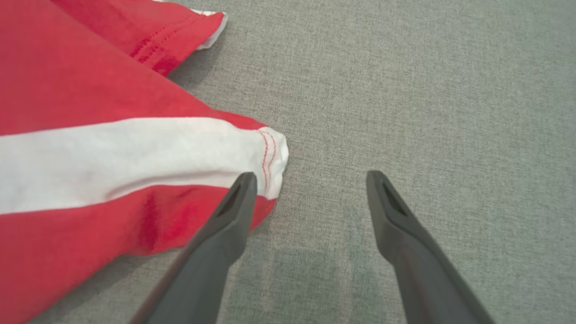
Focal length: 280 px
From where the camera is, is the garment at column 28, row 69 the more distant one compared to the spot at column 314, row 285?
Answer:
no
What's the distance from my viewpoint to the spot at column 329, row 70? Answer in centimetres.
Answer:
Depth: 17.8 cm.
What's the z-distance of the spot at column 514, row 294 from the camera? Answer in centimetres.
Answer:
14.6 cm or so.
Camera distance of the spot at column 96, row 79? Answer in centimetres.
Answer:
It's 10.9 cm away.
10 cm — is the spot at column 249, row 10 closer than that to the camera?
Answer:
no
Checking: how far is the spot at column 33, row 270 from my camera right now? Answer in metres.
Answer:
I'd say 0.109 m.
